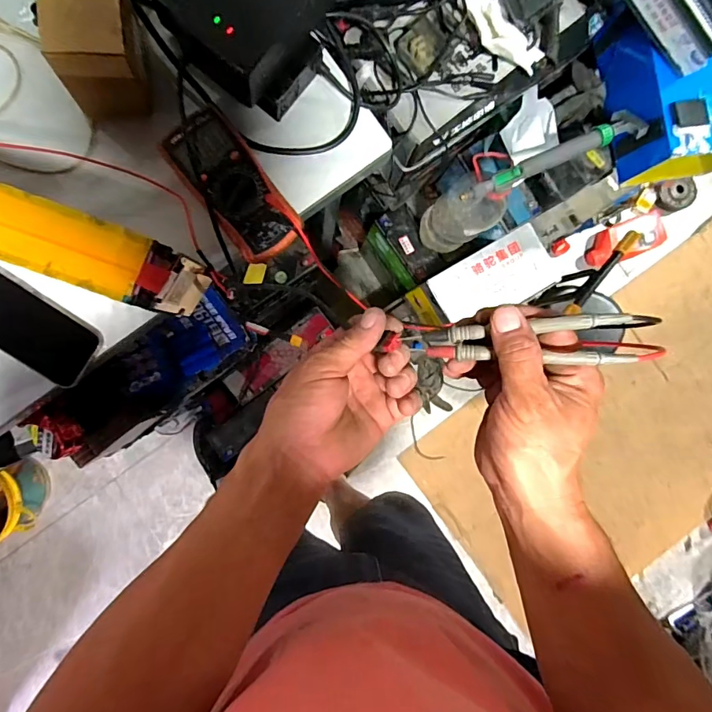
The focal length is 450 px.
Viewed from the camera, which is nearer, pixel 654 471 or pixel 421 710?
pixel 421 710

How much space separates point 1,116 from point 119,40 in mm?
221

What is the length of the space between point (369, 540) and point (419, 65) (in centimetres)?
71.3

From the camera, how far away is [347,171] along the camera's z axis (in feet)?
1.891

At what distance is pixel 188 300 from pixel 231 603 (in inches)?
12.30

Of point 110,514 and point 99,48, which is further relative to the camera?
point 110,514

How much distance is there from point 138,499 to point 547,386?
1.288 metres

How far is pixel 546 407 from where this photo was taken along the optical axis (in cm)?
28.8

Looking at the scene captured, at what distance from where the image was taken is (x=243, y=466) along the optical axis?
1.071ft

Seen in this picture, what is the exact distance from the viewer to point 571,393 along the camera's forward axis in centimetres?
30.0

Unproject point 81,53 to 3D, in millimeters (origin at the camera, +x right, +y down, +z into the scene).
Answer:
(-278, -305, 425)

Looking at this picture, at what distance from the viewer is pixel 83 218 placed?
39.3 centimetres

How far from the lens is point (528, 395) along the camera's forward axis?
288mm

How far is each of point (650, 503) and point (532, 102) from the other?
4.148ft

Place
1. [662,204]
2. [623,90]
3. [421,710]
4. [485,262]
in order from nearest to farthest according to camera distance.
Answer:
[421,710] < [623,90] < [485,262] < [662,204]

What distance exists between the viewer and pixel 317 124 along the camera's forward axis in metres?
0.577

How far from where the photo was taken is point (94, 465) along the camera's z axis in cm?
120.1

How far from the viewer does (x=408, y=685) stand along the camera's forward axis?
287 millimetres

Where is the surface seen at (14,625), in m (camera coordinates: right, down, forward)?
(-0.986, 0.773, 1.234)

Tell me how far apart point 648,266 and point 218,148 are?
1.350 metres

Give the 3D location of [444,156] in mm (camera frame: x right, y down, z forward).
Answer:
(160, -368, 831)

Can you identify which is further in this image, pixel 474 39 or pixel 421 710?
pixel 474 39

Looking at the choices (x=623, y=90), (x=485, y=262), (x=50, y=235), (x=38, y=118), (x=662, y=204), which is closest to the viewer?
(x=50, y=235)
